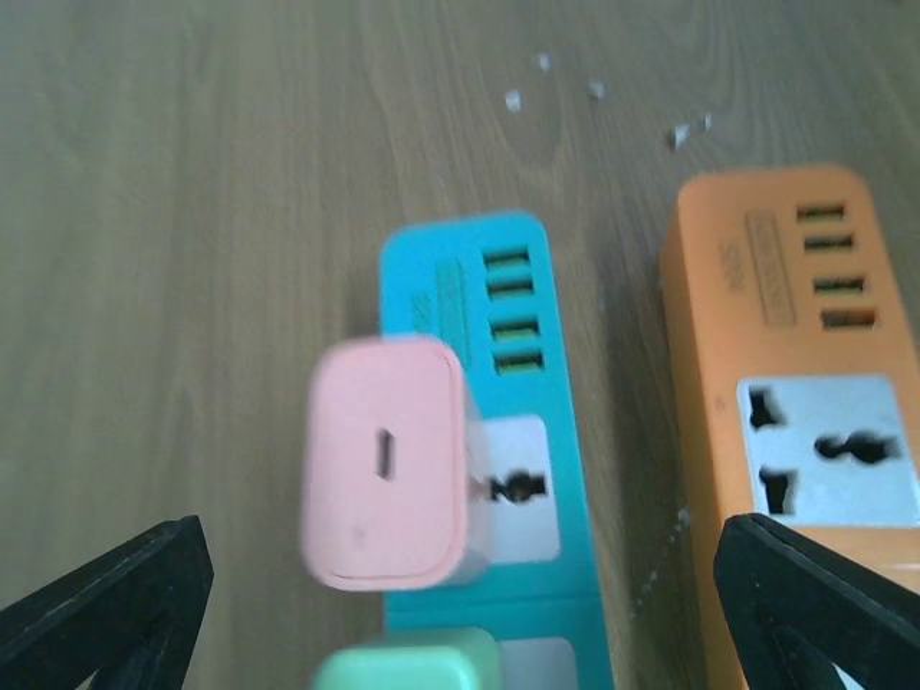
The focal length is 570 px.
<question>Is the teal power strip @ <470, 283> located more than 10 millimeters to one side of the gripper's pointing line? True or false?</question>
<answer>True</answer>
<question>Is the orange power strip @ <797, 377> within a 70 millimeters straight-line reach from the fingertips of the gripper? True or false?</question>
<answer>False</answer>
